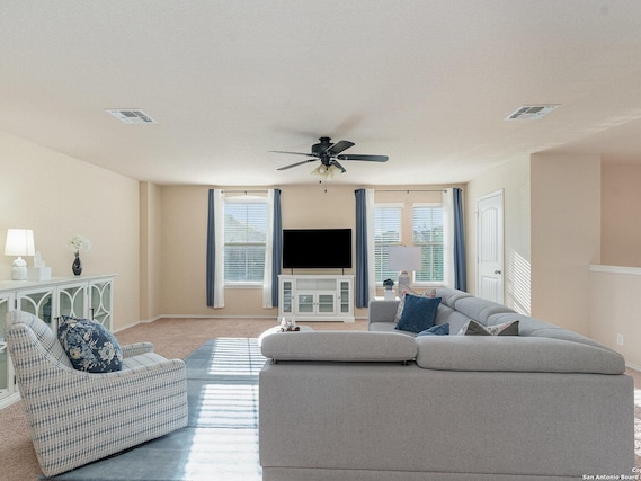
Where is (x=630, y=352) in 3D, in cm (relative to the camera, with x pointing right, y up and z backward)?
(335, -121, -428)

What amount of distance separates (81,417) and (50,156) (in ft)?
11.6

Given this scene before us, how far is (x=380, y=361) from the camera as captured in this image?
2003 millimetres

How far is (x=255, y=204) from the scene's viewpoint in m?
7.37

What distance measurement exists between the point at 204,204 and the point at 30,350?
5346 mm

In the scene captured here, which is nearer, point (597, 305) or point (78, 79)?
point (78, 79)

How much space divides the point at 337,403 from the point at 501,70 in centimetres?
230

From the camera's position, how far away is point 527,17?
6.52ft

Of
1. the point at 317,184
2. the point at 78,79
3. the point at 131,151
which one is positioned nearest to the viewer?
the point at 78,79

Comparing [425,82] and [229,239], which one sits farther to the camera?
[229,239]

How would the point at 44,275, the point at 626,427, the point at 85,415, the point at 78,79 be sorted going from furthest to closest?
the point at 44,275
the point at 78,79
the point at 85,415
the point at 626,427

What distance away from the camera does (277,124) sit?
144 inches

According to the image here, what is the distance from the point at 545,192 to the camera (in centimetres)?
491

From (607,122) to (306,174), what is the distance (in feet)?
12.5

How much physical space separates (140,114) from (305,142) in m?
1.66

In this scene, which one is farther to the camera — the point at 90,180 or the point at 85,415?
the point at 90,180

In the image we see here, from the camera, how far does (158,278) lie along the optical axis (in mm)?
7249

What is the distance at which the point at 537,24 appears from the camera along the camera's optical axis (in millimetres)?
2046

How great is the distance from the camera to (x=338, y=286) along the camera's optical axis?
22.5 feet

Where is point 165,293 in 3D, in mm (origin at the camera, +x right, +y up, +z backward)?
(-2899, -986, -7339)

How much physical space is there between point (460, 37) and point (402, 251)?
140 inches

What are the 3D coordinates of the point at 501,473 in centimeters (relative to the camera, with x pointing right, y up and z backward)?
(85, -110, -186)

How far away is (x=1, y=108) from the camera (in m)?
3.21
